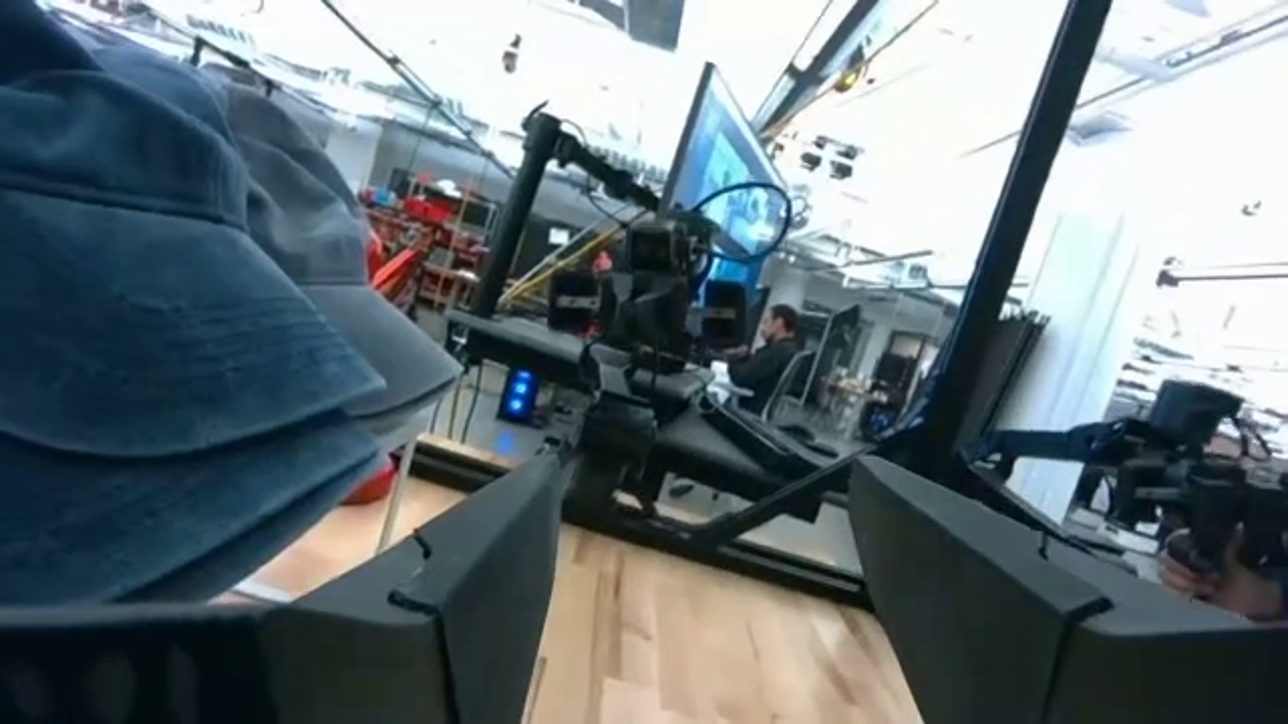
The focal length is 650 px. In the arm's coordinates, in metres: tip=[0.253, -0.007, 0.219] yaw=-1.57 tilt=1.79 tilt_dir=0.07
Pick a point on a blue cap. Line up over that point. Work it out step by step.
Blue cap: at (164, 344)
Spot straight below the gripper: below the image
Error right in the image: about -0.147 m
Error up in the image: about 0.076 m
Image right, in the arm's axes = (cos(yaw), sin(yaw)) = (cos(-1.57), sin(-1.57)) = (0.001, -1.000)
Image up, in the arm's axes = (-sin(yaw), cos(yaw)) = (1.000, 0.001)
Move = error right * image right + error up * image up = -0.147 * (0.001, -1.000) + 0.076 * (1.000, 0.001) = (0.076, 0.147) m
New position = tip + move = (0.253, -0.007) + (0.076, 0.147) = (0.329, 0.140) m
Length of the move = sqrt(0.076^2 + 0.147^2) = 0.165 m
Lined up already (within 0.02 m)? 0.165 >= 0.02, so no
